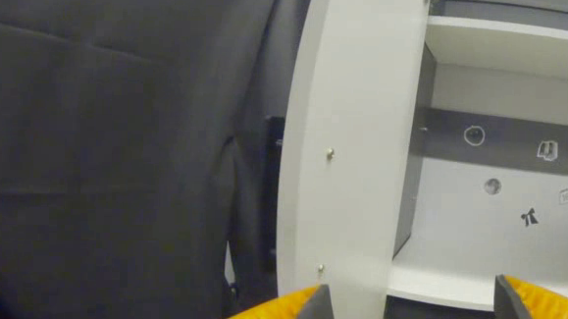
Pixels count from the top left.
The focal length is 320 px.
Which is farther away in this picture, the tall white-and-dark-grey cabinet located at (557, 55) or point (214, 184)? point (214, 184)
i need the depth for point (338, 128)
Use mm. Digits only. 221
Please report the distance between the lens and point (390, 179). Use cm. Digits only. 35.2
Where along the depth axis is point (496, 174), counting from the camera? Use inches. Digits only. 21.4
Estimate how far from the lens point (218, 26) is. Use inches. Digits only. 37.7
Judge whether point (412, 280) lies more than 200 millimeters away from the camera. Yes.
